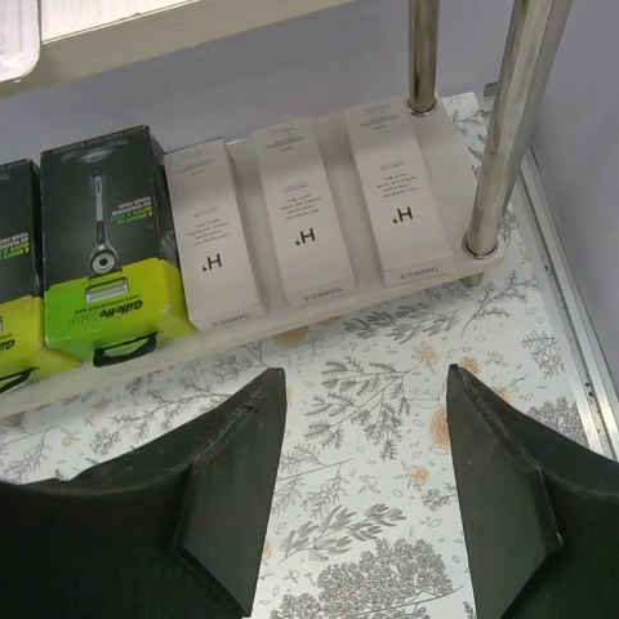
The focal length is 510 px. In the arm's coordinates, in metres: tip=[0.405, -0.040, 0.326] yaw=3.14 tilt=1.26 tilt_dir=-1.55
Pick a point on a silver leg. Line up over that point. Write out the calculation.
Silver leg: pixel (426, 84)
Going straight down, the gripper lands at: (398, 471)
Gap right in the image ~ 0.034 m
Gap up in the image ~ 0.323 m
Image right, in the arm's axes = (cos(yaw), sin(yaw)) = (cos(3.14), sin(3.14)) = (-1.000, 0.002)
Image up, in the arm's axes = (-sin(yaw), cos(yaw)) = (-0.002, -1.000)
Move = gap right * image right + gap up * image up = 0.034 * (-1.000, 0.002) + 0.323 * (-0.002, -1.000) = (-0.035, -0.323) m
Goal = tip + move = (0.405, -0.040) + (-0.035, -0.323) = (0.370, -0.363) m
Length of the move = sqrt((-0.035)**2 + (-0.323)**2) = 0.325 m
Already lined up (within 0.02 m)? 0.325 >= 0.02, so no
